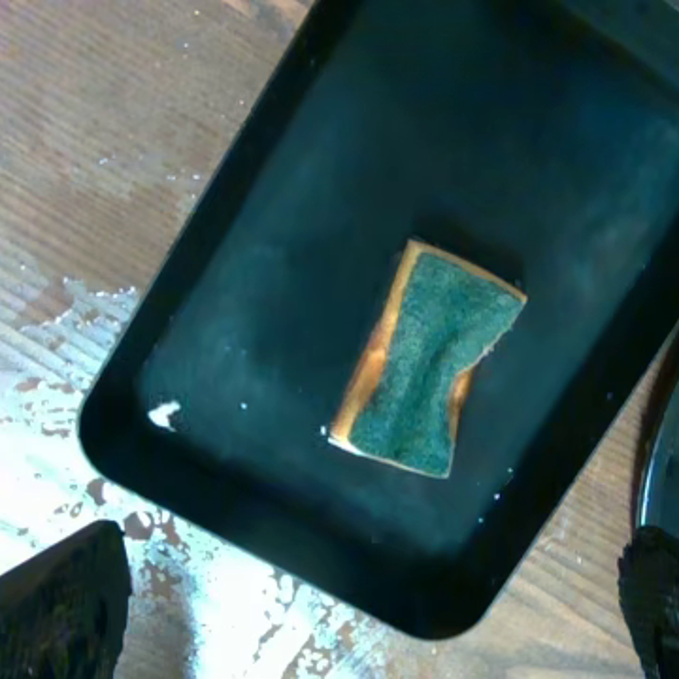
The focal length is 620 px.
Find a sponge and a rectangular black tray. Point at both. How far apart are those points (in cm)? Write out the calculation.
Sponge: pixel (453, 308), depth: about 25.1 cm
Rectangular black tray: pixel (542, 132), depth: about 27.3 cm
Difference across the image: about 9.0 cm
Depth difference = 27.3 - 25.1 = 2.2 cm
Straight-line distance = sqrt(difference across the image^2 + depth difference^2) = sqrt(9.0^2 + 2.2^2) = 9.3 cm
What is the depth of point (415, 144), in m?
0.269
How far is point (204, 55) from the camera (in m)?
0.257
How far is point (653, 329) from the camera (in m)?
0.269
